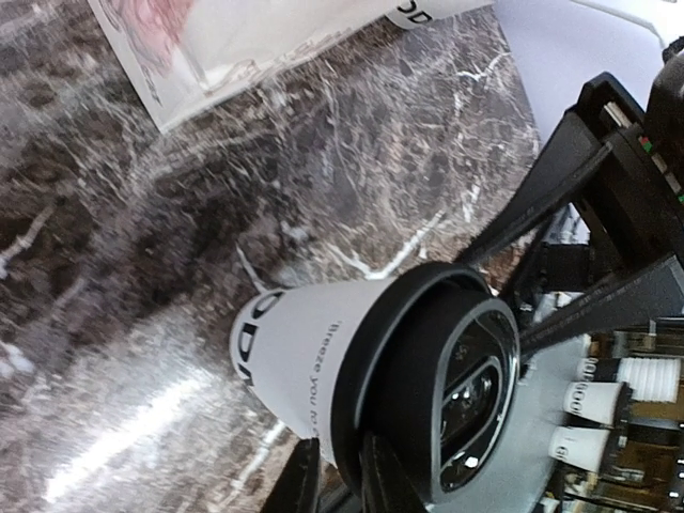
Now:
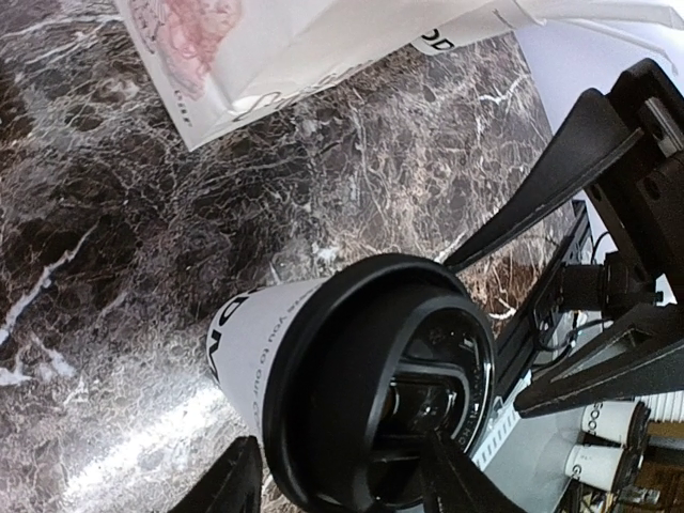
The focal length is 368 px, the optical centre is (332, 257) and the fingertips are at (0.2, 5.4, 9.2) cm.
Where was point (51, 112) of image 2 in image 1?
[5, 91]
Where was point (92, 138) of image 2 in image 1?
[47, 116]
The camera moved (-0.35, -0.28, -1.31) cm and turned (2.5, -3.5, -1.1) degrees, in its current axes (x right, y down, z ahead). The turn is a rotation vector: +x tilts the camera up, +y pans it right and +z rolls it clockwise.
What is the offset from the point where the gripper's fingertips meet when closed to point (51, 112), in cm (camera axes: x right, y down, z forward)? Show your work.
In image 1: (5, 91)
Lens distortion: too large to triangulate
Estimated depth ≈ 13.3 cm
Right of the camera ≈ -13.8 cm
Down from the camera ≈ -7.1 cm
From the fingertips = (right, down, depth) - fingertips = (-13.8, -7.1, 13.3) - (0.2, 5.4, 9.2) = (-14.0, -12.5, 4.1) cm
If I closed now, would that point be between the fingertips? no
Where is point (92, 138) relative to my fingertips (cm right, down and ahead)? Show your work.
In image 1: (47, 116)
Lens distortion: too large to triangulate
Estimated depth ≈ 14.7 cm
Right of the camera ≈ -11.8 cm
Down from the camera ≈ -5.9 cm
From the fingertips = (right, down, depth) - fingertips = (-11.8, -5.9, 14.7) - (0.2, 5.4, 9.2) = (-12.0, -11.3, 5.5) cm
If I closed now, would that point be between the fingertips? no
